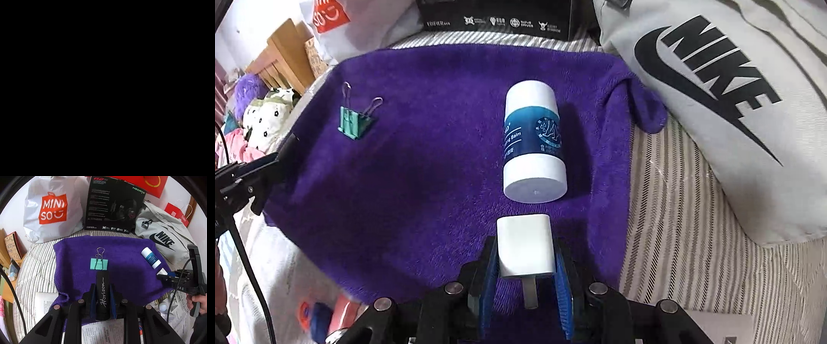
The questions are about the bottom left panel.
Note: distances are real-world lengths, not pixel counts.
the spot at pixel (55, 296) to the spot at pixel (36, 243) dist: 0.23 m
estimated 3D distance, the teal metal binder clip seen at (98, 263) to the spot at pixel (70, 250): 0.09 m
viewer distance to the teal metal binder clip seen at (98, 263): 0.19 m
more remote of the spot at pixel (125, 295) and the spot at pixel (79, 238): The spot at pixel (79, 238)
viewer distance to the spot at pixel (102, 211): 0.24 m
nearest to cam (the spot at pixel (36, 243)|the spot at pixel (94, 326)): The spot at pixel (94, 326)
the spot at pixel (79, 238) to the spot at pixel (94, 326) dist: 0.22 m
